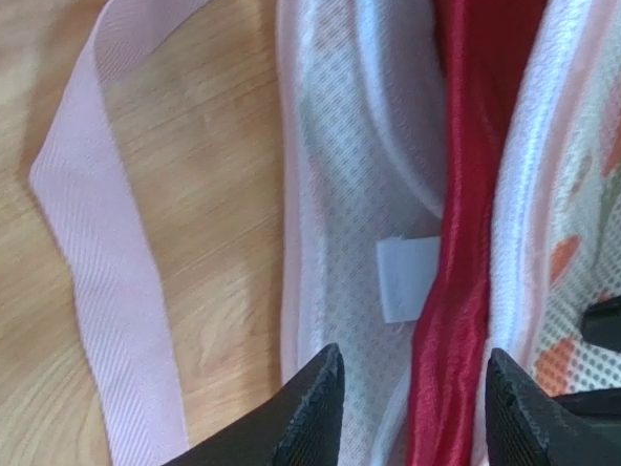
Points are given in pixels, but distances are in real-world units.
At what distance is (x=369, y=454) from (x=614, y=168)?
0.341 feet

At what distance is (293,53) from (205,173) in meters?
0.037

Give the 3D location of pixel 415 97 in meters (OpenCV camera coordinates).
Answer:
(0.028, -0.036, 0.180)

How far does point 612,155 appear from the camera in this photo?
0.176m

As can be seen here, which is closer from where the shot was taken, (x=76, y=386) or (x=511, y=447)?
(x=511, y=447)

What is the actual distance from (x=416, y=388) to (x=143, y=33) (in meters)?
0.106

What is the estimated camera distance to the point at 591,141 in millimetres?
165

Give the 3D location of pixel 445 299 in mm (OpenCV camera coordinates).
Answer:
(34, 17, 168)

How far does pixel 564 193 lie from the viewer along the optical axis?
155 mm

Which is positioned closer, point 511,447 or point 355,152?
point 511,447

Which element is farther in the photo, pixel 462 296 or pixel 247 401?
pixel 247 401

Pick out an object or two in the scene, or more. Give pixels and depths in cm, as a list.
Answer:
- loose pink strap [106,257]: 16.8 cm
- dark red bra [461,289]: 16.7 cm

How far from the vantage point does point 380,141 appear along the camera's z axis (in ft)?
0.580

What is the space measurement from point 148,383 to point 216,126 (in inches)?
2.64

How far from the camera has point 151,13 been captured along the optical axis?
162 mm

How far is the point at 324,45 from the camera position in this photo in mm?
170

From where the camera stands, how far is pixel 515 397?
4.29 inches

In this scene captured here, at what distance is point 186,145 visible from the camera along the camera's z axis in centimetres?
17.2
